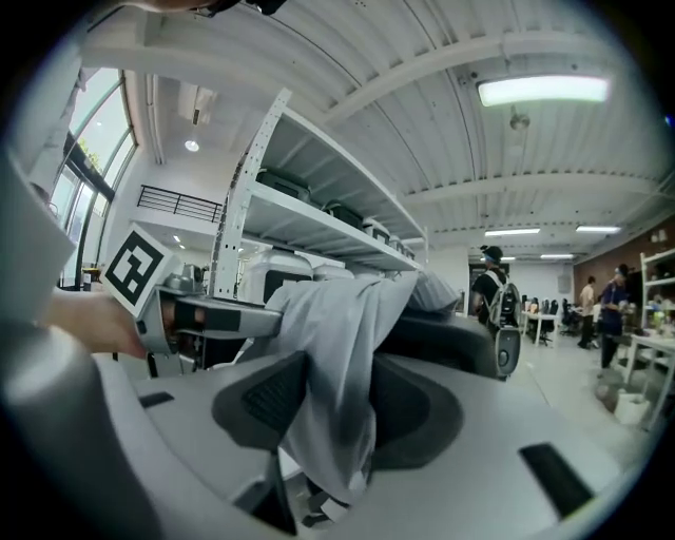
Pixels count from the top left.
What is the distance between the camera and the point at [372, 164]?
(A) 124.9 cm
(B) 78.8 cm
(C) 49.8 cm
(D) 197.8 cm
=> D
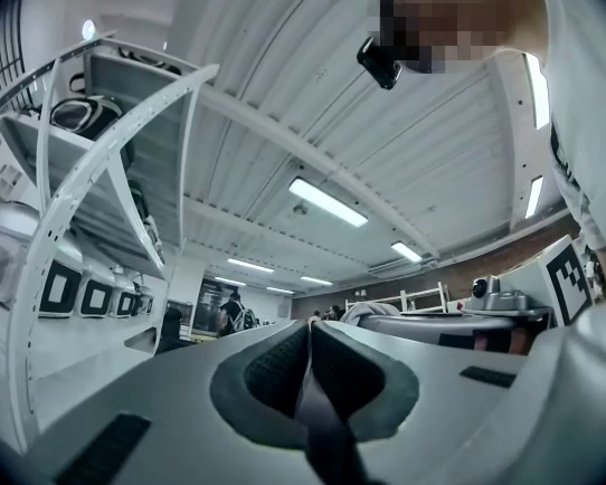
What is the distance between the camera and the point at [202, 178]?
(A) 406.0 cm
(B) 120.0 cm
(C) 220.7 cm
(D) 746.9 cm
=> C
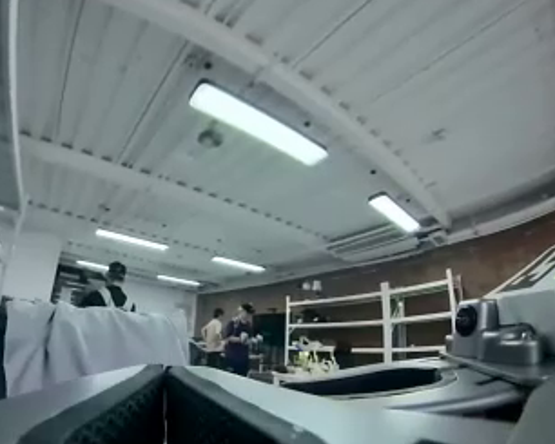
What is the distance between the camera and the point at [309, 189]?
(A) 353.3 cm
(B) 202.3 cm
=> A
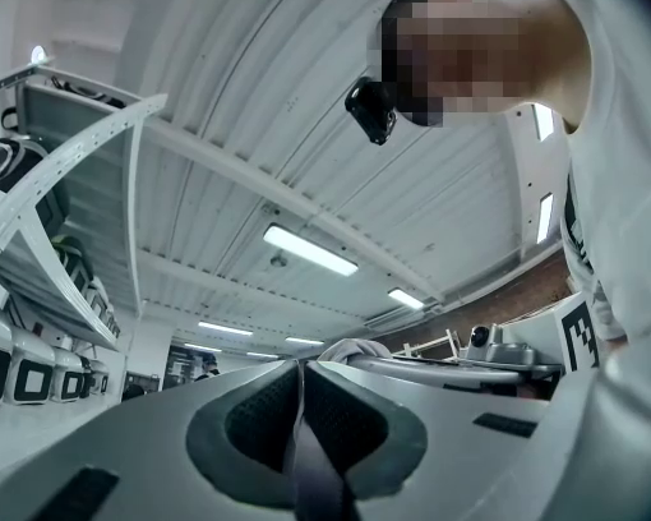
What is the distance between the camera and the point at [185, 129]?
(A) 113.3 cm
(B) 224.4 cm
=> A
